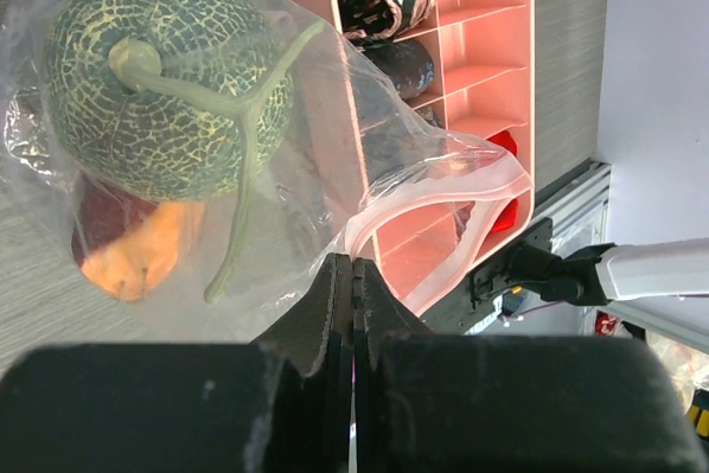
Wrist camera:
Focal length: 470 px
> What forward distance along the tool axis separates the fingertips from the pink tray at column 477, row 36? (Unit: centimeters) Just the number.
36.3
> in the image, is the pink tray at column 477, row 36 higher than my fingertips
yes
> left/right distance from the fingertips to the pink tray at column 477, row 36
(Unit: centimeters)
right by 12.7
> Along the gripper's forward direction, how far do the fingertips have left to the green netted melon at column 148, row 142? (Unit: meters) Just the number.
0.080
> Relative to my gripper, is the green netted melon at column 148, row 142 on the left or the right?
left
